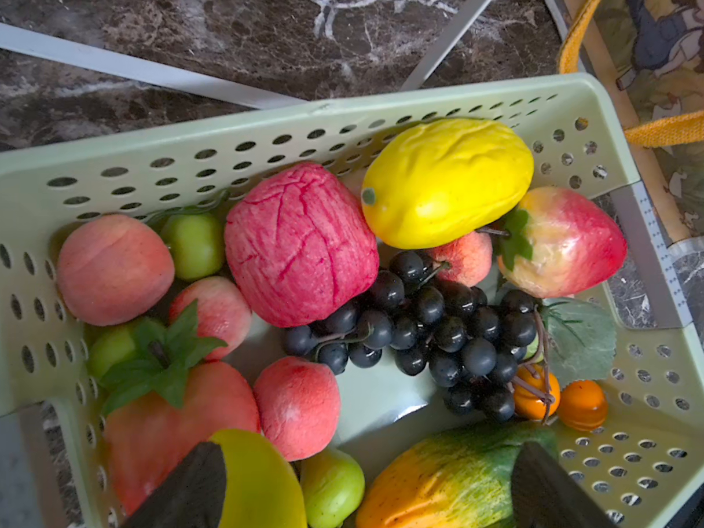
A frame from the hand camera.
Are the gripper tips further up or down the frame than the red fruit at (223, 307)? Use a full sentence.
In the frame, the gripper tips appear further down.

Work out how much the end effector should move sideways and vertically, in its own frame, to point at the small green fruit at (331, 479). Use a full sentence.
To center the small green fruit at (331, 479) on the tool axis, the gripper moves 1.5 cm left and 8.2 cm down.

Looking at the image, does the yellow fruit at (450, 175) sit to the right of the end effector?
yes

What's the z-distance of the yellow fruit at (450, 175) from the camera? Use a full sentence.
The yellow fruit at (450, 175) appears at a camera distance of 15.4 cm.

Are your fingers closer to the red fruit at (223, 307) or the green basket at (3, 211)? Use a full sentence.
Of the two candidates, the red fruit at (223, 307) and the green basket, the one nearest the TCP is the red fruit.

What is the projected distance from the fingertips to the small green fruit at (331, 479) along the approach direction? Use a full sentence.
Projected onto the approach axis, the distance from the fingertips to the small green fruit at (331, 479) comes to 5.3 cm.

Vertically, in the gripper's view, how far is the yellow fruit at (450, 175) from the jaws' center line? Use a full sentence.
In the gripper frame, the vertical correction needed to align with the yellow fruit at (450, 175) is 4.2 cm up.

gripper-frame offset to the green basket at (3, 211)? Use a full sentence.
The hand-frame displacement from the fingertips to the green basket at (3, 211) is 10.7 cm left, 4.4 cm up and 4.8 cm forward.

